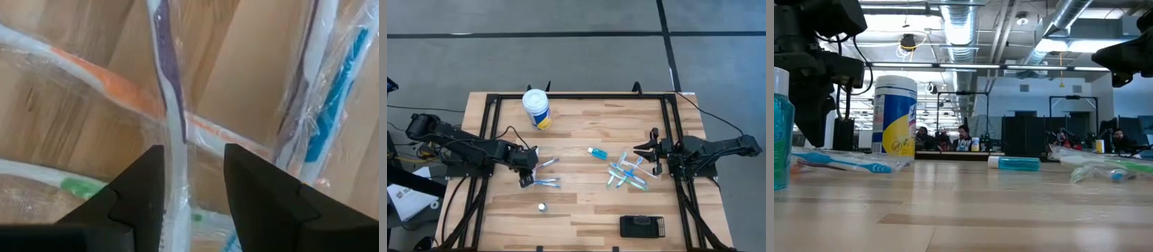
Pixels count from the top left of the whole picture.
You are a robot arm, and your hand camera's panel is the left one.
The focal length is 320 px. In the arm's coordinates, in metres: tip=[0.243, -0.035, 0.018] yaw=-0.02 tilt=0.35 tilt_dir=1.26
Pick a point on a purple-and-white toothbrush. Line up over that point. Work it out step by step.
Purple-and-white toothbrush: pixel (166, 63)
Where the gripper would land: (185, 138)
Error right in the image ≈ -0.008 m
Error up in the image ≈ 0.033 m
Image right, in the arm's axes = (cos(yaw), sin(yaw)) = (cos(-0.02), sin(-0.02)) = (1.000, -0.020)
Image up, in the arm's axes = (-sin(yaw), cos(yaw)) = (0.020, 1.000)
Move = error right · image right + error up · image up = -0.008 · (1.000, -0.020) + 0.033 · (0.020, 1.000) = (-0.007, 0.033) m
New position = tip + move = (0.243, -0.035) + (-0.007, 0.033) = (0.236, -0.002) m
Distance to move = √((-0.007)² + 0.033²) = 0.034 m
Lined up already (within 0.02 m)? 0.034 ≥ 0.02, so no
